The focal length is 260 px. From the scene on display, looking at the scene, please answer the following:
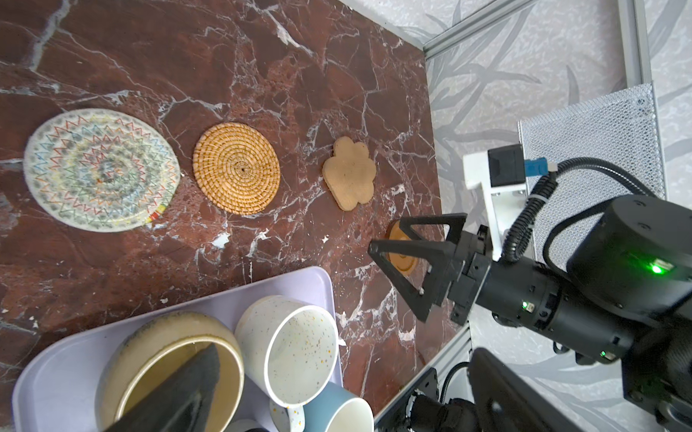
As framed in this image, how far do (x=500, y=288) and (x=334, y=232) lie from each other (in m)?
0.255

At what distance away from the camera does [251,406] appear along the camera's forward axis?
315 mm

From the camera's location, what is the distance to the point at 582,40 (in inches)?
20.67

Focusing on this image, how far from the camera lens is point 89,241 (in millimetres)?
229

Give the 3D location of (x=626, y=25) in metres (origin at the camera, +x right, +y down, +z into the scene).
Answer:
(0.498, -0.317, 0.465)

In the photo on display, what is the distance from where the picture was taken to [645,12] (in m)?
0.456

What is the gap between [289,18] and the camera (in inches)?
15.40

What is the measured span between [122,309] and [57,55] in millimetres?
217

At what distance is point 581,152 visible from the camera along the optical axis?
54.3 cm

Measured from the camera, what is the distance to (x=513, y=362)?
0.684 m

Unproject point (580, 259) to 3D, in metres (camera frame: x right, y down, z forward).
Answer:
(0.174, 0.030, 0.195)

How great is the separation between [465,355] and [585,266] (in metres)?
0.647

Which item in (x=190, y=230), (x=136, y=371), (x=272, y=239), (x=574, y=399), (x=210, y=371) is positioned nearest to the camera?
(x=210, y=371)

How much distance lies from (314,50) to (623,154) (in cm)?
59.2

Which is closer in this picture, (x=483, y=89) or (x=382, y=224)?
(x=382, y=224)

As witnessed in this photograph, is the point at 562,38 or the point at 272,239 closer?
the point at 272,239

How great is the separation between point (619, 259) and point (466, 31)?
0.679 meters

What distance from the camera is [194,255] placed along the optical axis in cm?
28.6

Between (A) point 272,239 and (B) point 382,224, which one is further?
(B) point 382,224

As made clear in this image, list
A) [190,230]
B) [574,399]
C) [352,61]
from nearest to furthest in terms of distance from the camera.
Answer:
[190,230], [352,61], [574,399]

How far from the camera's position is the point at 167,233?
270 millimetres

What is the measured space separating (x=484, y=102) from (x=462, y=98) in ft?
0.194

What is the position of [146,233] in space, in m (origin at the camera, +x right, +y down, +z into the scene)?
(-0.199, 0.016, 0.257)
